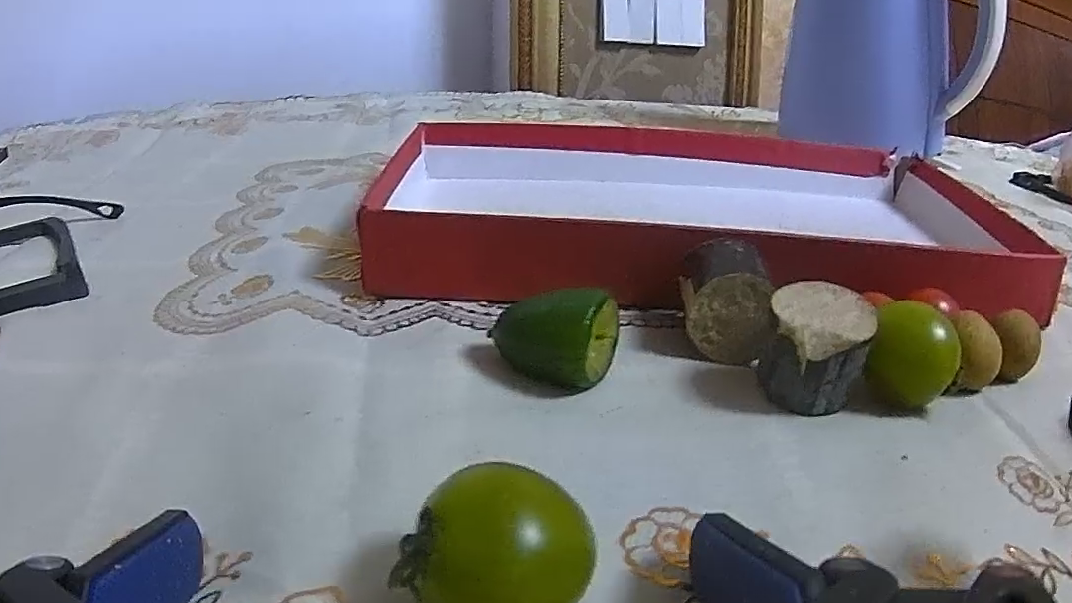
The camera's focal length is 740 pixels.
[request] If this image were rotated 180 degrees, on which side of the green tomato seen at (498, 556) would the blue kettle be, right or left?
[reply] left
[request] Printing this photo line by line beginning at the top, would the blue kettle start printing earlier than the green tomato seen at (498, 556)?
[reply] yes
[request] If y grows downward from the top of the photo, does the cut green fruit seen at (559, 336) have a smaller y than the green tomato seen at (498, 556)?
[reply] yes
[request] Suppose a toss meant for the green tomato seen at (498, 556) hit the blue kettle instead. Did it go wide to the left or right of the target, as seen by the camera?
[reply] right
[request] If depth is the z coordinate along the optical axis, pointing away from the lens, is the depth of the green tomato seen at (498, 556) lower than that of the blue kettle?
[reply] yes
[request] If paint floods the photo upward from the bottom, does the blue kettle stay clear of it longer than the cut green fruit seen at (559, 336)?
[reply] yes
